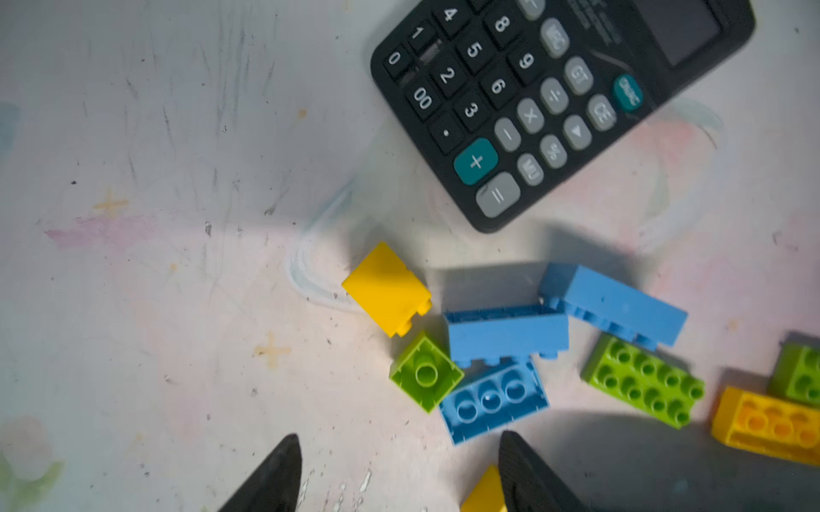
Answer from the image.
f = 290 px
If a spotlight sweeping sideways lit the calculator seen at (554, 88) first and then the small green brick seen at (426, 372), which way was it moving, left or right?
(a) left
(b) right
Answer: a
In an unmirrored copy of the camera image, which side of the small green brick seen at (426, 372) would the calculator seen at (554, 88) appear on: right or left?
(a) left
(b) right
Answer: b
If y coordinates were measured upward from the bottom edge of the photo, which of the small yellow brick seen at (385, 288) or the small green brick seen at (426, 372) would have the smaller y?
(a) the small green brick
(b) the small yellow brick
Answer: a
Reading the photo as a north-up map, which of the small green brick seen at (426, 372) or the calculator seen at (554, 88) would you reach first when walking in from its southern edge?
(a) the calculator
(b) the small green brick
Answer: b
